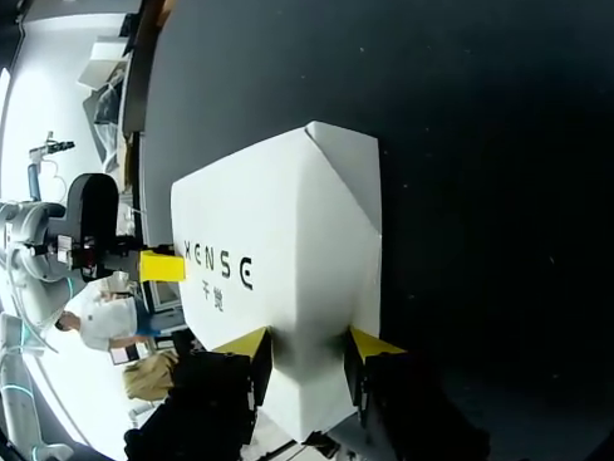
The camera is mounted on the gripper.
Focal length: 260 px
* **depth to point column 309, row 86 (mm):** 140
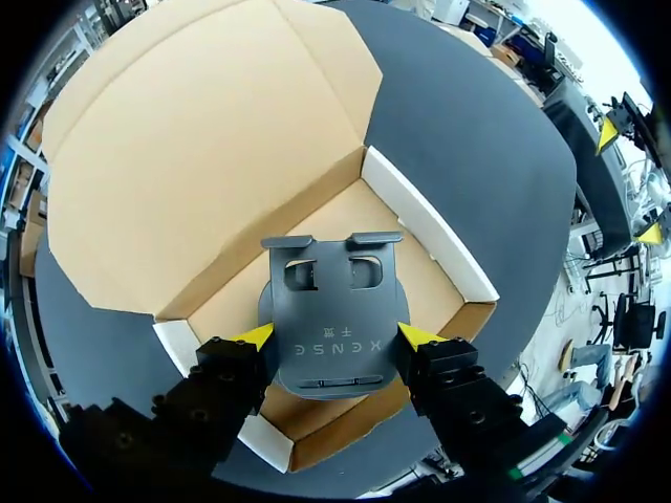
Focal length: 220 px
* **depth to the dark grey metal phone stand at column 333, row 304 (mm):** 92
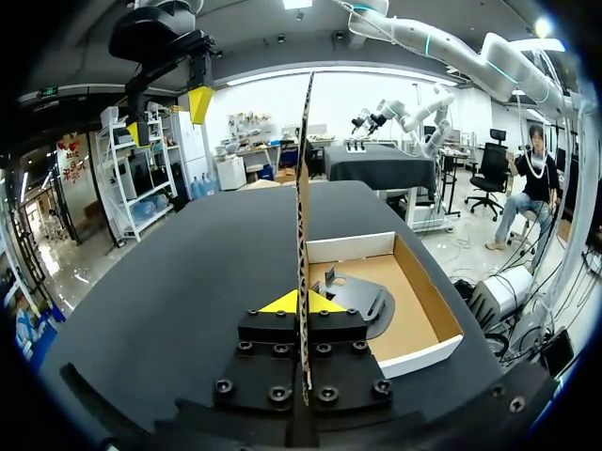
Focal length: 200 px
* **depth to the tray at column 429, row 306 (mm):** 176
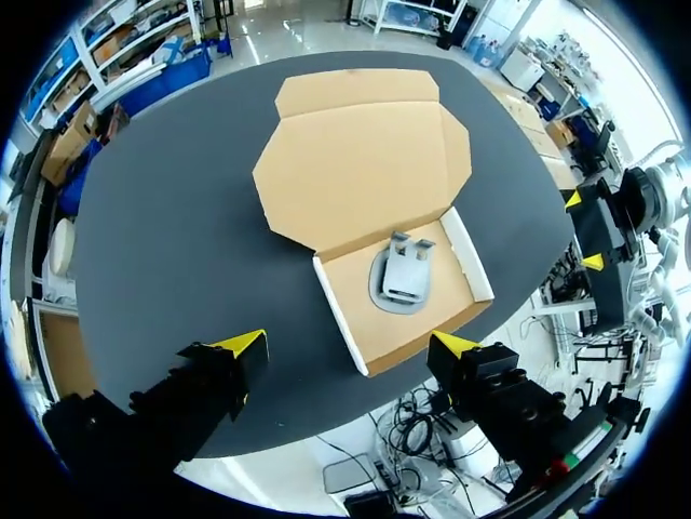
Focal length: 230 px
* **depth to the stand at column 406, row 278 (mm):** 262
